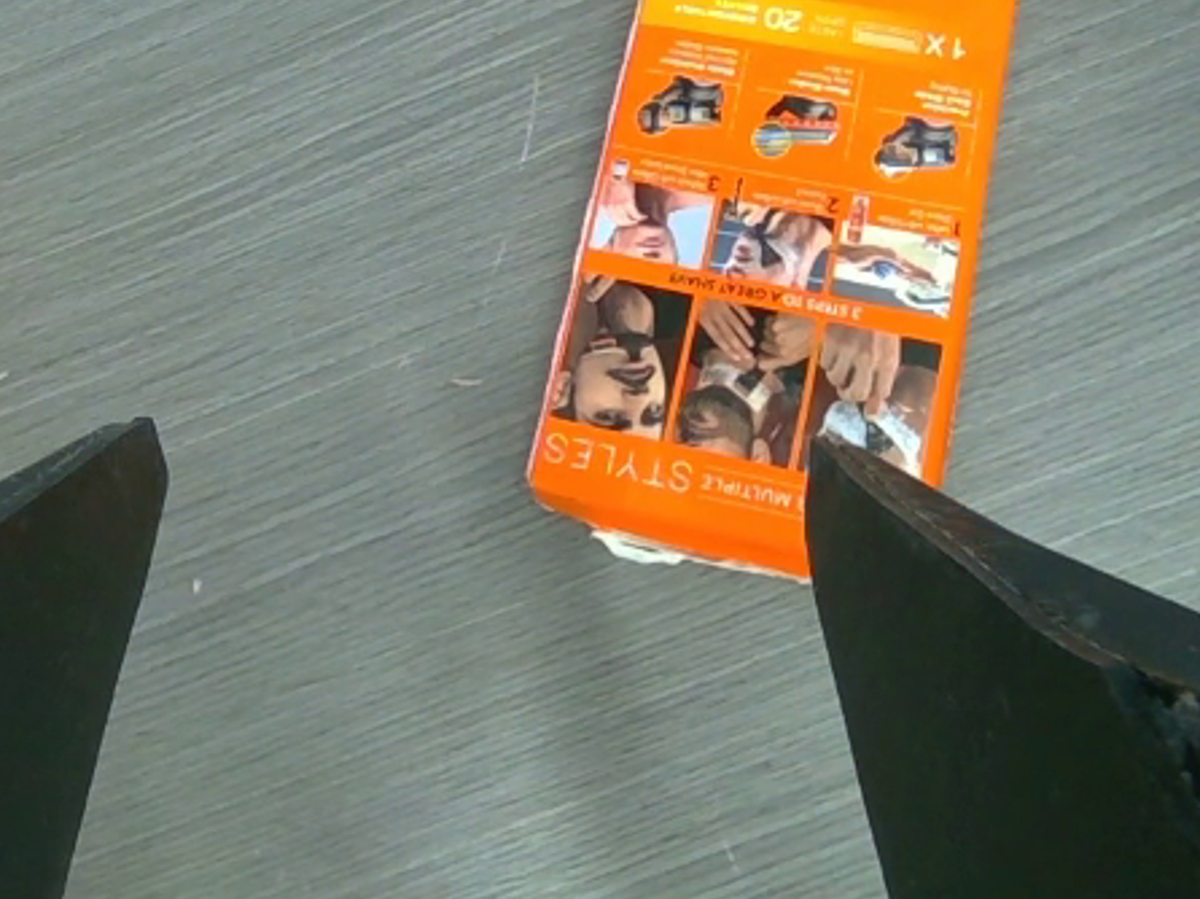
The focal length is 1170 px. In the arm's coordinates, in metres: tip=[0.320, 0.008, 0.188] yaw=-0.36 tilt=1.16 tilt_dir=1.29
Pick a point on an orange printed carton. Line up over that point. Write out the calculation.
Orange printed carton: at (773, 273)
Where the gripper would land: (597, 567)
Error right in the image ~ 0.049 m
Error up in the image ~ 0.073 m
Image right, in the arm's axes = (cos(yaw), sin(yaw)) = (cos(-0.36), sin(-0.36)) = (0.936, -0.352)
Image up, in the arm's axes = (-sin(yaw), cos(yaw)) = (0.352, 0.936)
Move = error right * image right + error up * image up = 0.049 * (0.936, -0.352) + 0.073 * (0.352, 0.936) = (0.072, 0.051) m
Target = tip + move = (0.320, 0.008) + (0.072, 0.051) = (0.392, 0.059) m
Length of the move = sqrt(0.072**2 + 0.051**2) = 0.088 m
Lined up to begin with (within 0.02 m)? 0.088 >= 0.02, so no
